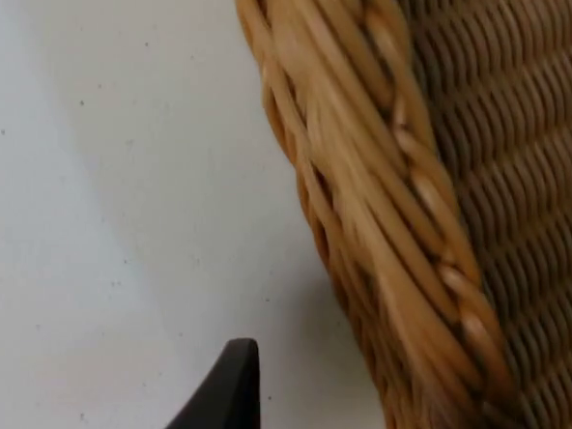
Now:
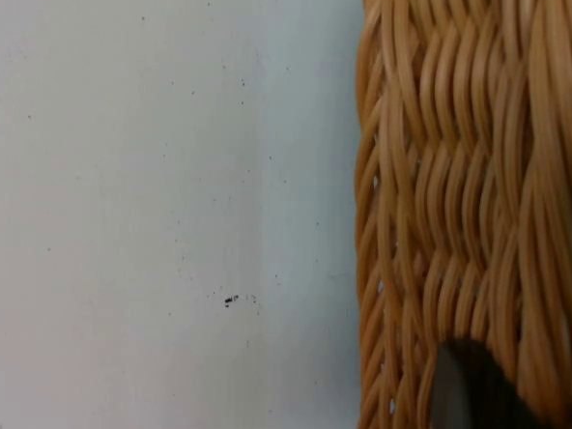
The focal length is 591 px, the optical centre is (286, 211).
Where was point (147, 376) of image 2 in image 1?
out of view
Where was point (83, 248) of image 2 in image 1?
out of view
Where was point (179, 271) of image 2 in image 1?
out of view
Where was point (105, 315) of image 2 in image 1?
out of view
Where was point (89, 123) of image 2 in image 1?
out of view
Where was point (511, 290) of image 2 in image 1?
moved
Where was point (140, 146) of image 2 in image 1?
out of view
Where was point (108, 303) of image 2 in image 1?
out of view
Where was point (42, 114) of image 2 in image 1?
out of view
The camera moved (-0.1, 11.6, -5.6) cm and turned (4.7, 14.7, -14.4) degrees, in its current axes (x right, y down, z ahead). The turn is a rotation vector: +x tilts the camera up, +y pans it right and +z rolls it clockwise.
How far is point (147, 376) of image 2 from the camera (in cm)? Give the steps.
Match in image 1: out of view, so can't triangulate
Depth by eye ≈ 22.7 cm
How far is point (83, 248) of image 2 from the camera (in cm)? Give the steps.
Match in image 1: out of view, so can't triangulate
Depth by eye ≈ 20.4 cm
